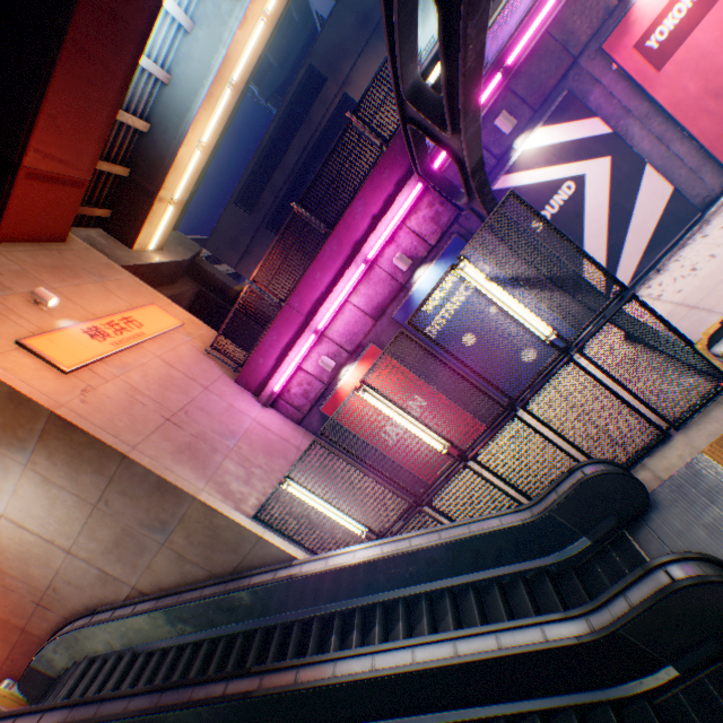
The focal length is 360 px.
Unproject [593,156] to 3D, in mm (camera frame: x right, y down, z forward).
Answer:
(5338, -4715, 8312)

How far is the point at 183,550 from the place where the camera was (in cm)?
743

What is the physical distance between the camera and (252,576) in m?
7.24

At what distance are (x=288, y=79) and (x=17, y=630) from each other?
58220mm

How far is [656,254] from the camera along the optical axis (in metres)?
8.88

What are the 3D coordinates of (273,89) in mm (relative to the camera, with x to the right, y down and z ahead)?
(-11398, -35370, 47062)

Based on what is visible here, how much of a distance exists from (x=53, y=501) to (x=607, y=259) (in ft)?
44.3

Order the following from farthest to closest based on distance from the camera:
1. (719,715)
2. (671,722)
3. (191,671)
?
(191,671) → (671,722) → (719,715)

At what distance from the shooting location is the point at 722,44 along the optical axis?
24.7 ft

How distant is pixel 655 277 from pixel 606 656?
8.46m

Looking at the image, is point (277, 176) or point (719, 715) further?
point (277, 176)

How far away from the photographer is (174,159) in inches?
525

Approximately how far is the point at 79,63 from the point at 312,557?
1201 cm

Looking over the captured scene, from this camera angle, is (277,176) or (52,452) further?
(277,176)

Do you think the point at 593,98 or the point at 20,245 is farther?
the point at 20,245

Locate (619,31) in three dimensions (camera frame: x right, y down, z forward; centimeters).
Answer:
(541, -693, 758)

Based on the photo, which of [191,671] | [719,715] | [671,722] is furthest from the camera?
[191,671]

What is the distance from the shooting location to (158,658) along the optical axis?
742cm

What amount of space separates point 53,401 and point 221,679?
5.55m

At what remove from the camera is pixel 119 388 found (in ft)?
26.0

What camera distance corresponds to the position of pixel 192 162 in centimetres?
1427

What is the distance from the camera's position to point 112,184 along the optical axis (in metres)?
13.7

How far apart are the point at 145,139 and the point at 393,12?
1397cm
